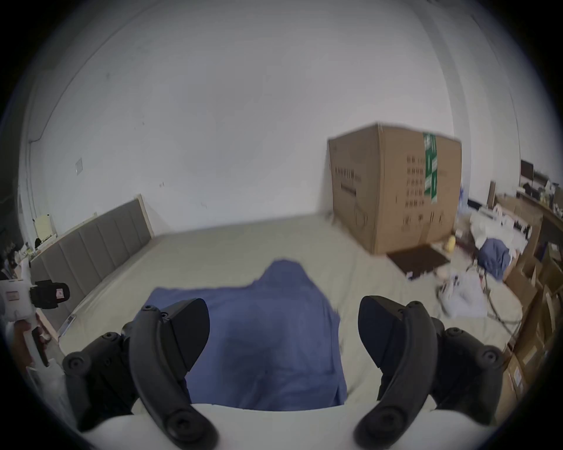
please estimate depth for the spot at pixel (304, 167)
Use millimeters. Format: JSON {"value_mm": 1055}
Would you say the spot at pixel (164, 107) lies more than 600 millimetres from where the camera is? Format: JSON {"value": true}
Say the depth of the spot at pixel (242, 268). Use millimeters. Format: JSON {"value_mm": 642}
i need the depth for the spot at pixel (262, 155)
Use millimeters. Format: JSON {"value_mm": 1020}
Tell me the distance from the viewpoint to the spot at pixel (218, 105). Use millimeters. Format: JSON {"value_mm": 871}
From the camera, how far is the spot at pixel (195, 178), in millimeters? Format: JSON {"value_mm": 1056}
